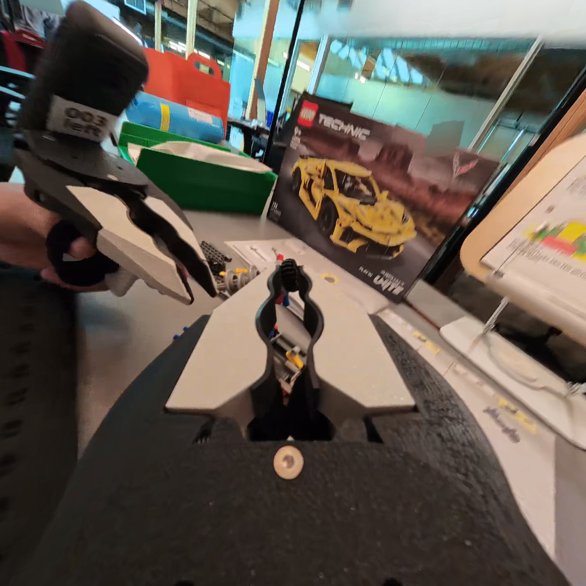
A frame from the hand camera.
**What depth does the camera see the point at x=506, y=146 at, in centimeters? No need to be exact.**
353 cm

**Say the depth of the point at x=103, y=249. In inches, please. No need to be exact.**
6 in

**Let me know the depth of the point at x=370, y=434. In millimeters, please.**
61 mm

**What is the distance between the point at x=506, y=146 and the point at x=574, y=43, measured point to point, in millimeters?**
1180 mm

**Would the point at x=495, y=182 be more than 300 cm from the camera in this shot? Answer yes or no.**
no

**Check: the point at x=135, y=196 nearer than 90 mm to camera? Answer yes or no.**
no

